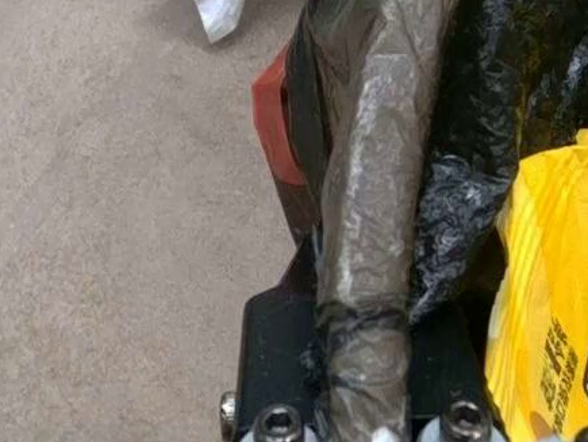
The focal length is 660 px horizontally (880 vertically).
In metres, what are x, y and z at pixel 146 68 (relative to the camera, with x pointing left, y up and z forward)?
(0.195, 0.152, 0.874)

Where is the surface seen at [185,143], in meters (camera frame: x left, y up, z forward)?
(0.129, 0.070, 0.790)

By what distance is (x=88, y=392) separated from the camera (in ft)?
2.08

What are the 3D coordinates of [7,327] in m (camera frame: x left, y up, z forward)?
(0.300, -0.084, 0.687)

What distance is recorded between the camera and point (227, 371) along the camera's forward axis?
2.049 feet

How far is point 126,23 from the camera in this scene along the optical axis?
93.2 centimetres

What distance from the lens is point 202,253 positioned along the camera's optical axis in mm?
702

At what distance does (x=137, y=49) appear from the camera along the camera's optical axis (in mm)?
898

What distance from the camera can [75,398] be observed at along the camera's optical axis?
633mm

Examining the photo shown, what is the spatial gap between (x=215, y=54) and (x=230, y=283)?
0.937ft

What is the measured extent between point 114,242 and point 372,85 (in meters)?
0.65

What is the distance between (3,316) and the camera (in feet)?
2.29

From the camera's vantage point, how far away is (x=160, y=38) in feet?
2.97

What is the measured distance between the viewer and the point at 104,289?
2.285 ft
